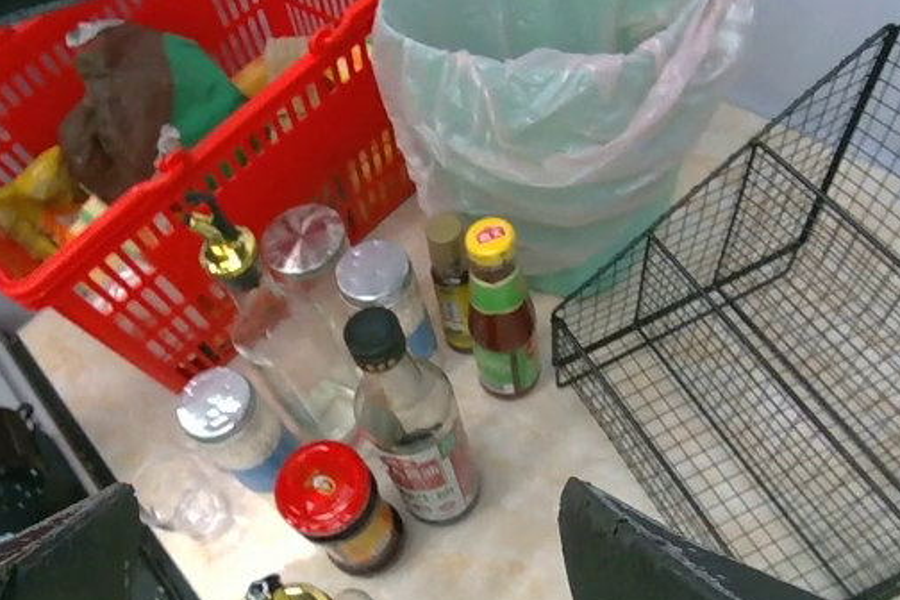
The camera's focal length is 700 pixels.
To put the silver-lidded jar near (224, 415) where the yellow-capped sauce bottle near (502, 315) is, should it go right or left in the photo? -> Right
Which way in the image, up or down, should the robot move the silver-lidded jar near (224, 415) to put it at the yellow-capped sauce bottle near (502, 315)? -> Up
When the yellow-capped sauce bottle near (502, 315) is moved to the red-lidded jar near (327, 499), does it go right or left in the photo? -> Left
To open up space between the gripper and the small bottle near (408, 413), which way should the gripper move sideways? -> Left
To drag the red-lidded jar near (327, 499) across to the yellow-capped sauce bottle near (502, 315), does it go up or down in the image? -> Up
